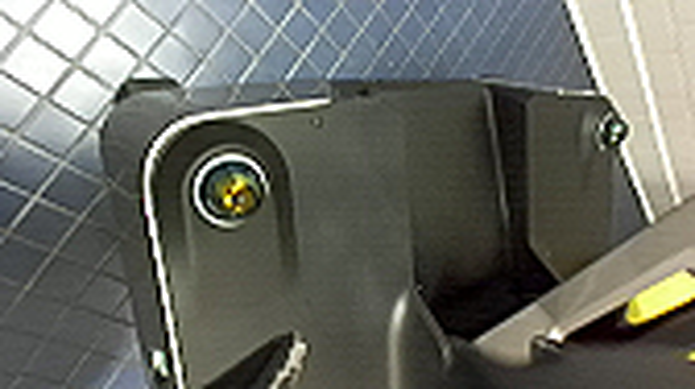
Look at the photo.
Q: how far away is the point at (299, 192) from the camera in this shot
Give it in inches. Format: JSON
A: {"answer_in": 12.2}
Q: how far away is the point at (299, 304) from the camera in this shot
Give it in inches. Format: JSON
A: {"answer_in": 12.5}
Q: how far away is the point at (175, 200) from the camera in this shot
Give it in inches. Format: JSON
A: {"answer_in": 10.2}
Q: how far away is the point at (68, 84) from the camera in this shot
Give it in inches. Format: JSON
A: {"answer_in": 17.1}
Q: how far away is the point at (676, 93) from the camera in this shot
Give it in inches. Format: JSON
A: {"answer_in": 28.0}
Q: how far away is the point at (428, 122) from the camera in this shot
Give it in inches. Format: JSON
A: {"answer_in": 17.0}
